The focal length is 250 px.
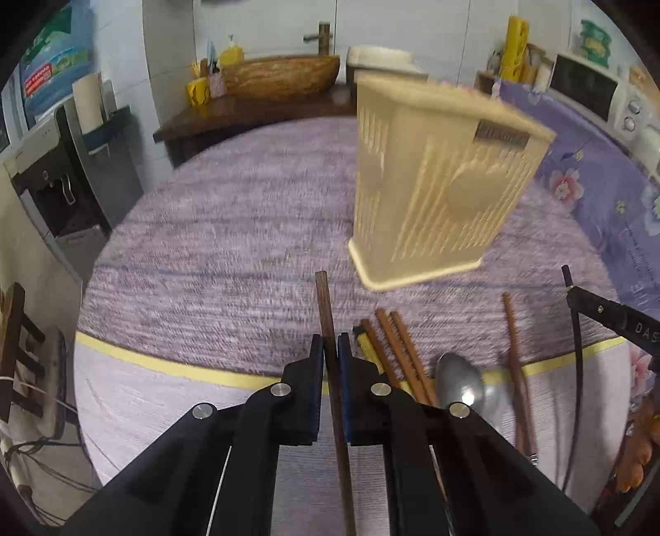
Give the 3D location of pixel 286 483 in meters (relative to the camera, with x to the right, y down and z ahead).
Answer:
(-0.029, 0.133, 0.120)

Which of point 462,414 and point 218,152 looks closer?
point 462,414

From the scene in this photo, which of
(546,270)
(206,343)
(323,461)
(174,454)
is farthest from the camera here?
(546,270)

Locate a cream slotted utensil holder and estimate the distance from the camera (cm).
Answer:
(433, 185), 13.2 cm

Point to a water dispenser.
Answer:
(54, 173)

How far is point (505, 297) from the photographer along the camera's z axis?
0.209m

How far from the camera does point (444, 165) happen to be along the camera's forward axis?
0.121m

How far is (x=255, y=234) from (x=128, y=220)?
0.213m

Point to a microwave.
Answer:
(597, 95)

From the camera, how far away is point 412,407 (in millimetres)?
65

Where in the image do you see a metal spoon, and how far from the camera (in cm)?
(458,379), 14.7 cm

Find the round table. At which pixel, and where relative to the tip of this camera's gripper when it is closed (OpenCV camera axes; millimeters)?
(231, 230), offset (-106, -84, 123)

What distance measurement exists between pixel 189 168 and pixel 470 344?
0.454m

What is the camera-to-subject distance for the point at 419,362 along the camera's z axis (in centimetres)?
17.0

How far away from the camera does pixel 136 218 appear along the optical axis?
268mm

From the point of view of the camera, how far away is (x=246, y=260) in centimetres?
22.9

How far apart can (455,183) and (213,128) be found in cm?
71.3

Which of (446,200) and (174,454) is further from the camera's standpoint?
(446,200)

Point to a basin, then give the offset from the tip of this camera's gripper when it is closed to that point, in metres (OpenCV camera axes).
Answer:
(280, 74), offset (-0.136, -0.582, 0.382)

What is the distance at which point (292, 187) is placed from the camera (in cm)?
30.3

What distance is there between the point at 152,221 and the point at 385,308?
0.985ft

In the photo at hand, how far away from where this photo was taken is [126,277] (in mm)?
211

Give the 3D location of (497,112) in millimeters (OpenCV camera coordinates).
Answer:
(91, -90, 94)
